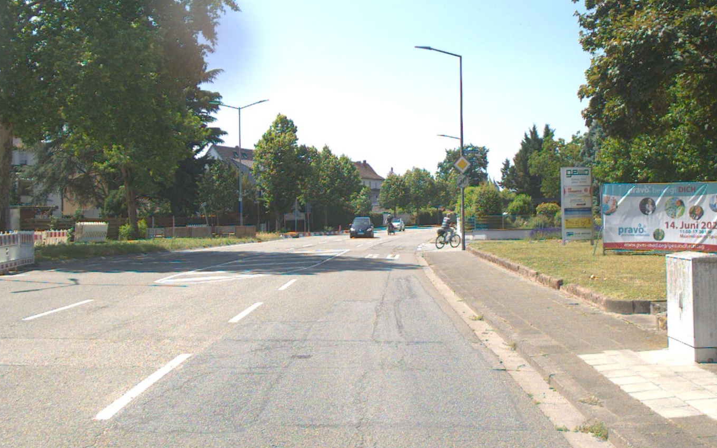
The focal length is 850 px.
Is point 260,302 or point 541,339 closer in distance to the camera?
point 541,339

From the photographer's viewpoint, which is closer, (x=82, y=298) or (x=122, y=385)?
(x=122, y=385)

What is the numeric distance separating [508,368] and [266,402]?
289 centimetres

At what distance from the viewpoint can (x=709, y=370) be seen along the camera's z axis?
769 centimetres

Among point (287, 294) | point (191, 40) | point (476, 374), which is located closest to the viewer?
point (476, 374)

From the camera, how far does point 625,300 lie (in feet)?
40.4

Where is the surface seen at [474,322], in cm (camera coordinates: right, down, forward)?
(173, 140, 1271)

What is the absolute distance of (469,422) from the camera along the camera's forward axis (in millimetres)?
6507

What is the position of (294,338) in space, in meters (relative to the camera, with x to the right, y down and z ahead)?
(-0.81, 1.38, 10.78)

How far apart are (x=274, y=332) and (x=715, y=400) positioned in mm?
6194

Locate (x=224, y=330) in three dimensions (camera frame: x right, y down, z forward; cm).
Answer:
(-183, 138, 1161)

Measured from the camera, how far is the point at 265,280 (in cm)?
2105

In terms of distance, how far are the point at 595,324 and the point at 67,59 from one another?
2165 cm

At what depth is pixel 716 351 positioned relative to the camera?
8194 millimetres

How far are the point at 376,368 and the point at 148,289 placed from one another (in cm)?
1053

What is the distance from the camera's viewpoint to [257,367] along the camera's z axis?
8.85m

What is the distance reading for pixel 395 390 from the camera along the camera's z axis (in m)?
7.61

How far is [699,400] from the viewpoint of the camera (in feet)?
22.0

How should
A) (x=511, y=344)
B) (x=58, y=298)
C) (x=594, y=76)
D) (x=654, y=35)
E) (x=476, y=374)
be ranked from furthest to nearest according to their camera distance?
(x=58, y=298) → (x=594, y=76) → (x=654, y=35) → (x=511, y=344) → (x=476, y=374)

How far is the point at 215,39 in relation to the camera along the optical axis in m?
32.0

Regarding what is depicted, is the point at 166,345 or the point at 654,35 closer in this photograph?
the point at 166,345

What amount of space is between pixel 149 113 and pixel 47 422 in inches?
1170

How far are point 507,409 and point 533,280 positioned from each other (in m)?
12.3
